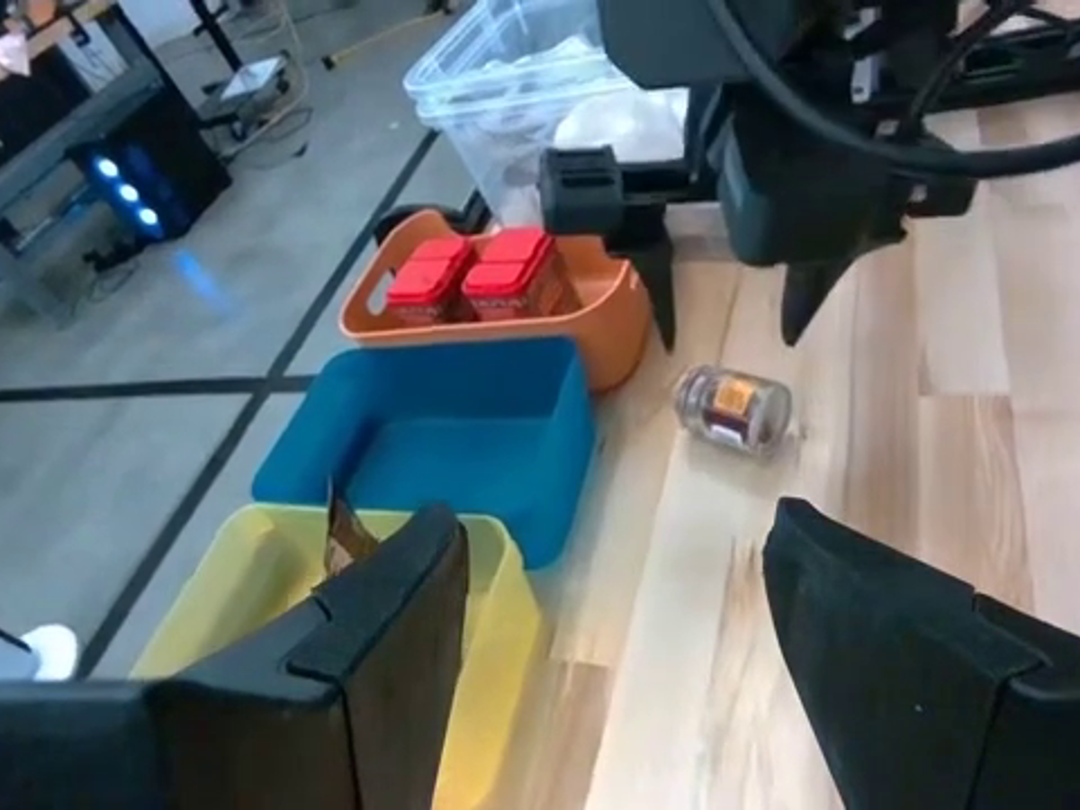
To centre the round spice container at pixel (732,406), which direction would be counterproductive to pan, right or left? left
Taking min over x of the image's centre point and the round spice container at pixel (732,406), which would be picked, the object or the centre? the centre
